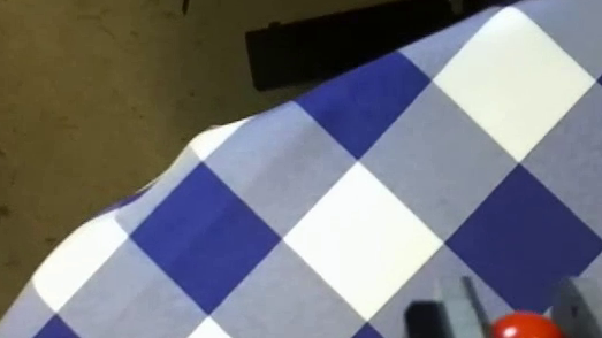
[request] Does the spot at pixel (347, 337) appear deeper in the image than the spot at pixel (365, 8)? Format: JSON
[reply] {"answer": false}
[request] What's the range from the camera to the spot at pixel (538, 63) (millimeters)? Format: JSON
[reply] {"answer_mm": 309}
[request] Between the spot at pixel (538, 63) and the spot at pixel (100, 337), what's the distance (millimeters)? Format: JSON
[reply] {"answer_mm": 194}
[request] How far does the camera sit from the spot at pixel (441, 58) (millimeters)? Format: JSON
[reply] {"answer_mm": 315}
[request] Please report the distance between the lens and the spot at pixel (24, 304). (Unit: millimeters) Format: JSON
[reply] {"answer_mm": 332}
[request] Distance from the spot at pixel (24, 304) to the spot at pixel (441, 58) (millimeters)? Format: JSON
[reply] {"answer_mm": 185}
